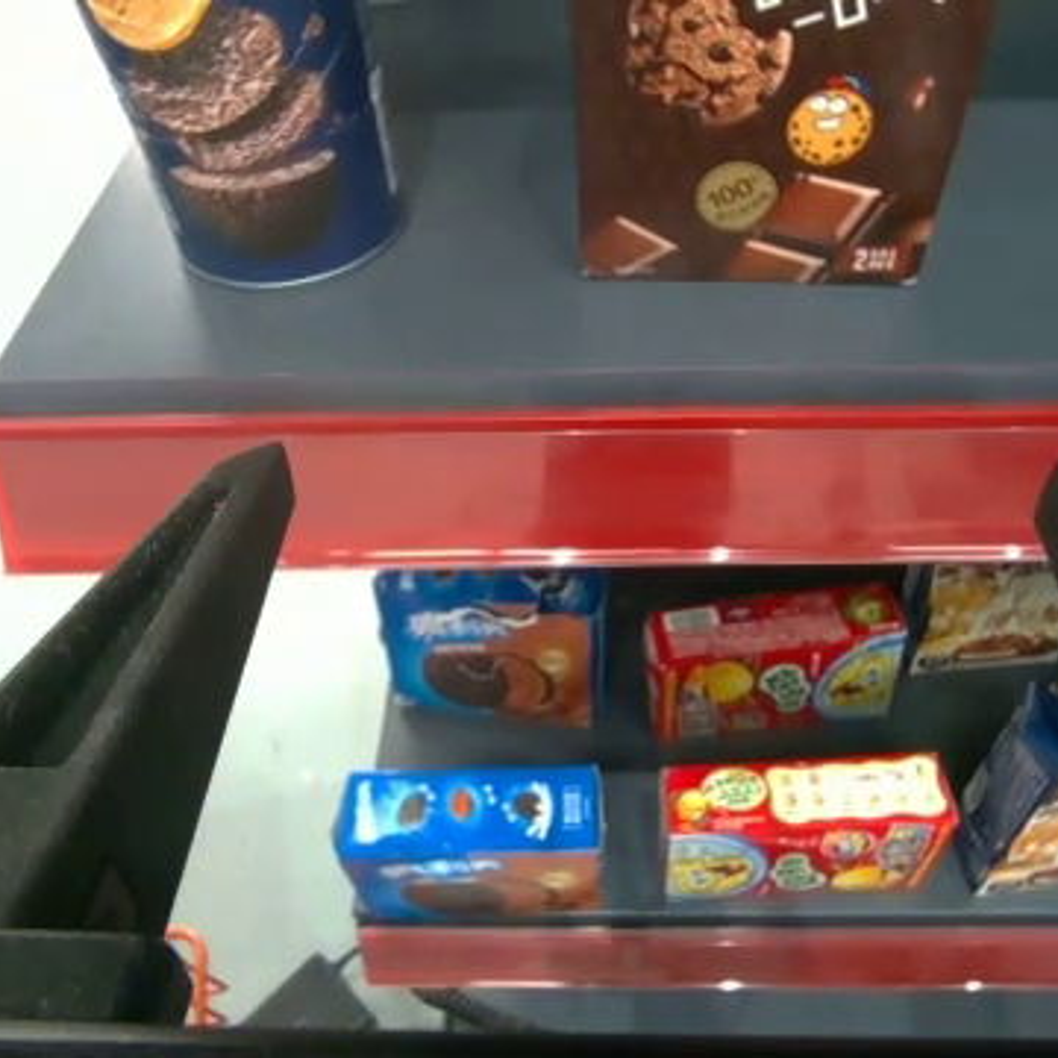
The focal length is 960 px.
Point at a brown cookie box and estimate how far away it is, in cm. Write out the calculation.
Position in the image: (736, 195)
Edges: (580, 142), (956, 142)
Size in the image = 956 − 580 = 376 px
Physical size ≈ 8.3 cm
Distance from the camera = focal length × physical size ÷ size in the image = 960 × 8.3 ÷ 376 = 21.2 cm
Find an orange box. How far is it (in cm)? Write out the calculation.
Position in the image: (794, 824)
Edges: (668, 833), (956, 818)
Size in the image = √((956 − 668)² + (833 − 818)²) = 288 px
Physical size ≈ 14.0 cm
Distance from the camera = focal length × physical size ÷ size in the image = 960 × 14.0 ÷ 288 = 46.7 cm
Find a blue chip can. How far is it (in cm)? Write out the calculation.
Position in the image: (245, 74)
Edges: (145, 149), (380, 111)
Size in the image = √((380 − 145)² + (149 − 111)²) = 238 px
Physical size ≈ 5.6 cm
Distance from the camera = focal length × physical size ÷ size in the image = 960 × 5.6 ÷ 238 = 22.6 cm
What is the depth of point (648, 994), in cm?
52.7
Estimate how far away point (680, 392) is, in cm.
22.7
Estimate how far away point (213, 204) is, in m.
0.233
